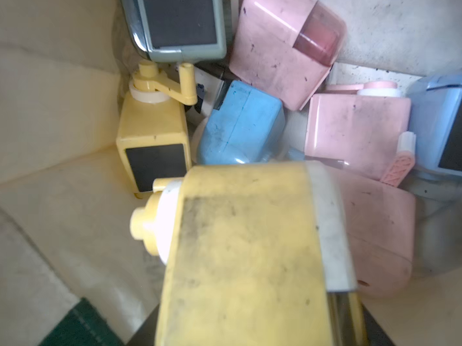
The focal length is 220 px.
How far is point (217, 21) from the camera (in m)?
0.130
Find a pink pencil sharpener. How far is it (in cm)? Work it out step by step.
Pixel: (291, 35)
Edge pixels: (239, 15), (329, 70)
Apparent span = sqrt((329 - 239)^2 + (70 - 15)^2) = 105 px
Actual span: about 7.4 cm
Depth = focal length * actual span / apparent span = 220 * 7.4 / 105 = 15.5 cm
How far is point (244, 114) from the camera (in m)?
0.186
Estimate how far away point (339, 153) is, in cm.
18.2
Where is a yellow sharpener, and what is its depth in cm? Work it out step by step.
Pixel: (151, 137)
Edge pixels: (119, 123), (187, 129)
Apparent span = sqrt((187 - 119)^2 + (129 - 123)^2) = 68 px
Actual span: about 4.6 cm
Depth = focal length * actual span / apparent span = 220 * 4.6 / 68 = 14.9 cm
